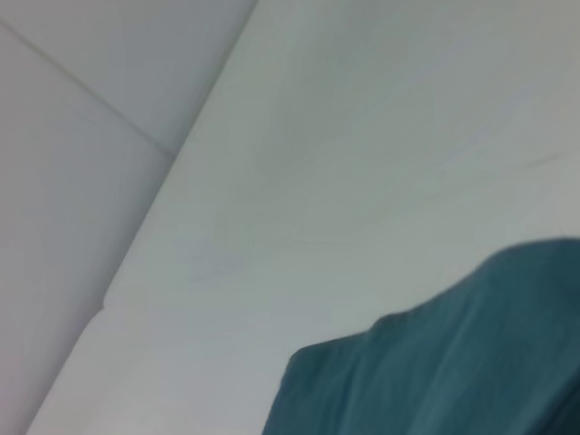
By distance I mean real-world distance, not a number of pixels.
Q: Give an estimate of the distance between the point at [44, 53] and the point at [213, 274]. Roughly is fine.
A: 0.40 meters
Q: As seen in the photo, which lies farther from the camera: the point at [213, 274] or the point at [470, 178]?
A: the point at [213, 274]
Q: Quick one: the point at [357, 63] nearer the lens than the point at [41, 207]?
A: yes
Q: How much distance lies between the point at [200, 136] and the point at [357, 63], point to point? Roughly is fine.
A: 0.30 meters
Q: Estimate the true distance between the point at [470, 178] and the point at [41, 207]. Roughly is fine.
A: 0.56 meters
